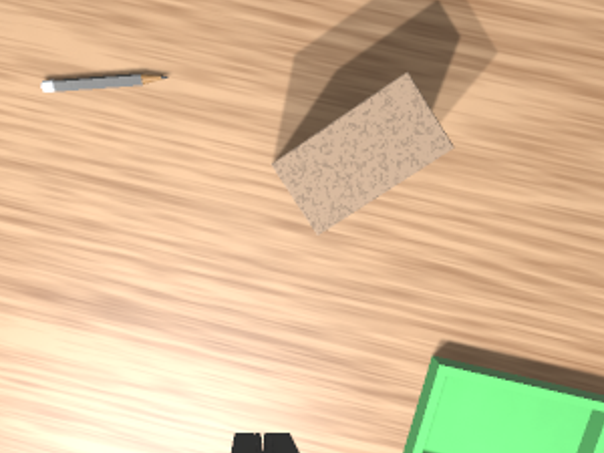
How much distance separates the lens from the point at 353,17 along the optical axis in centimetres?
45.7

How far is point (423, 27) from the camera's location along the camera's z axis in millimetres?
461

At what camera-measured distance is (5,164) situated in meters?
0.46

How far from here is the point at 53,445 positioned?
0.48 meters

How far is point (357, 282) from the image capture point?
0.48 meters

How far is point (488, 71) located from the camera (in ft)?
1.53

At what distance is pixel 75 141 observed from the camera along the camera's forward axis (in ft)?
1.50

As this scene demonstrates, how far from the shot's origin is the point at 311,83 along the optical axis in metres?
0.46

